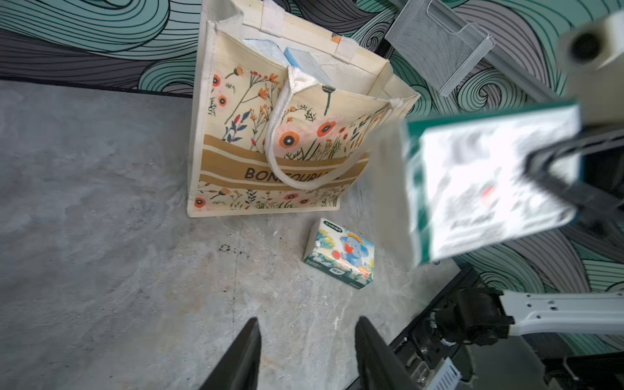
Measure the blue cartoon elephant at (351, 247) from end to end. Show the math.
Real size: about 6.1 cm
Edge pixels: (340, 240), (364, 256)
Size in the image = sqrt((364 - 340)^2 + (256 - 240)^2) = 29 px
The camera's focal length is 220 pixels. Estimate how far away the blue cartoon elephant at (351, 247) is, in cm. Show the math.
Distance = focal length * real size / size in the image = 220 * 6.1 / 29 = 46.3 cm
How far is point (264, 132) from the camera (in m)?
0.30
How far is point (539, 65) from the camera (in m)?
0.54
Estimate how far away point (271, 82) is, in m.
0.24
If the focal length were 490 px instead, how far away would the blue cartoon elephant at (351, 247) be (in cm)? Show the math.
Distance = focal length * real size / size in the image = 490 * 6.1 / 29 = 103.1 cm
